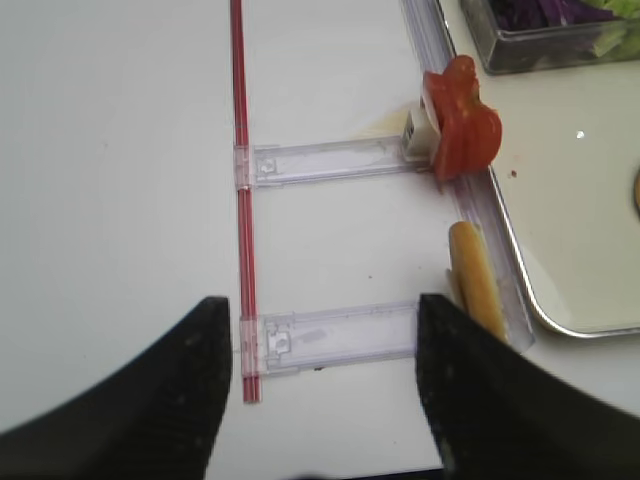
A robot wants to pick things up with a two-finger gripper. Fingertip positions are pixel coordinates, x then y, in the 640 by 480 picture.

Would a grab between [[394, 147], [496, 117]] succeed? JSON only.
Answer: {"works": true}

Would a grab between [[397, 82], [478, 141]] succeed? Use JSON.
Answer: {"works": false, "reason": "finger_hits_object"}

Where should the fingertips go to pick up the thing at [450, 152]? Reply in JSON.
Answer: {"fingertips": [[382, 122], [491, 101]]}

